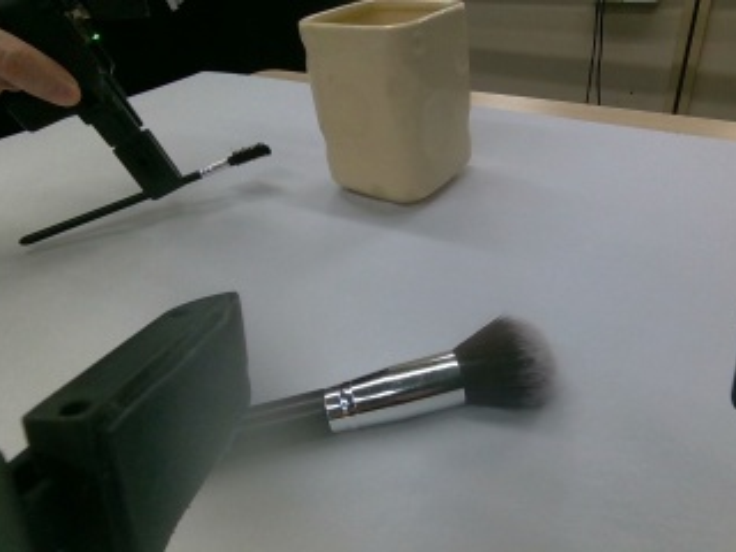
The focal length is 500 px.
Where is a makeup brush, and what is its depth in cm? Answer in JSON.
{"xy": [493, 373], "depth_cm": 18.7}
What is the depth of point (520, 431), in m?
0.184
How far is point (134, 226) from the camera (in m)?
0.330
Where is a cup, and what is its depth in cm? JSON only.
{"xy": [385, 44], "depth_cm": 26.2}
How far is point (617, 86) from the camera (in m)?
1.418
